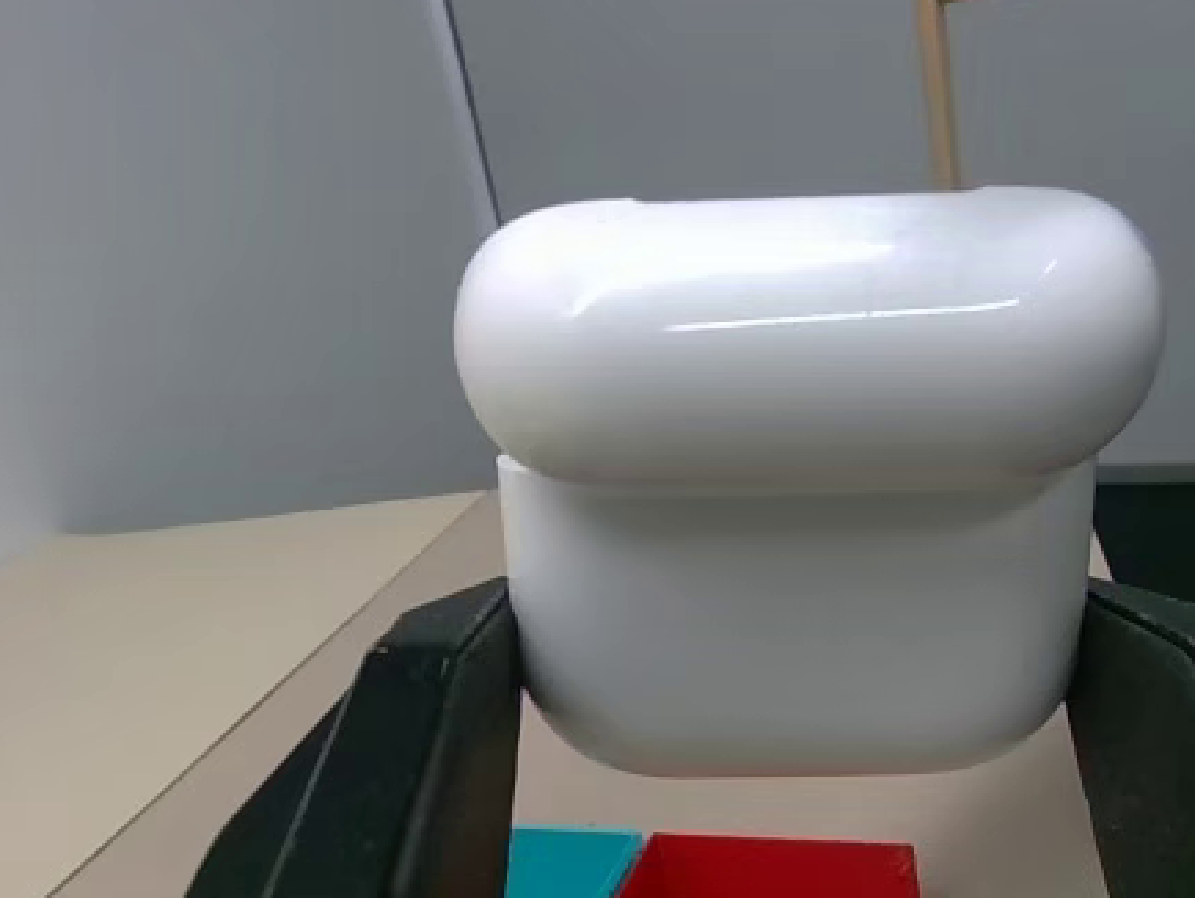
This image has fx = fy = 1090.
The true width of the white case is 0.047 m.
